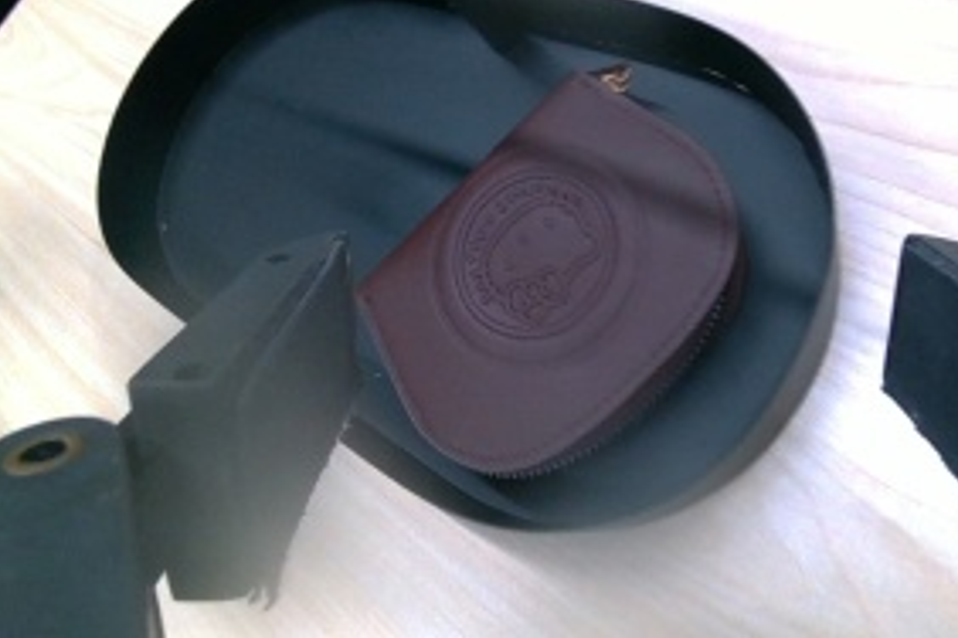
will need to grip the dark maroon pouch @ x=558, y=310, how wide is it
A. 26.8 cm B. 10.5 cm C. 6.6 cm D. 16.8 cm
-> B. 10.5 cm
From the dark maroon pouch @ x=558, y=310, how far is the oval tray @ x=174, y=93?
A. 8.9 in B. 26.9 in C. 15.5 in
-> A. 8.9 in
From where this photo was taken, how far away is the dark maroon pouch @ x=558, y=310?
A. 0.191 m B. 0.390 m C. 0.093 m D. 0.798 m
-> A. 0.191 m
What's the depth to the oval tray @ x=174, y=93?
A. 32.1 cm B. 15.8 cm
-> A. 32.1 cm
